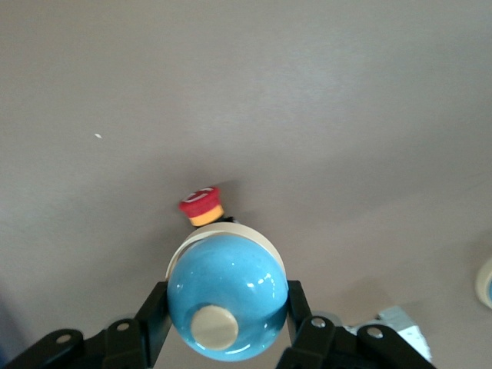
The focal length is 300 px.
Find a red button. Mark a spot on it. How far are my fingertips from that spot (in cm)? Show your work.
Where the fingertips would meet: pixel (227, 294), depth ≈ 16.4 cm
Red button: pixel (201, 201), depth ≈ 25.5 cm
Forward = object depth - fingertip depth = 25.5 - 16.4 = 9.1 cm
Right of the fingertips ≈ -2.9 cm
Down from the fingertips ≈ -4.6 cm
Distance = √(forward² + right² + down²) = √(9.1² + (-2.9)² + (-4.6)²) = 10.6 cm
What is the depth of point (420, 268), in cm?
30.7
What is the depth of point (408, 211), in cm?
29.6
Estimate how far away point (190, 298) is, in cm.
12.3
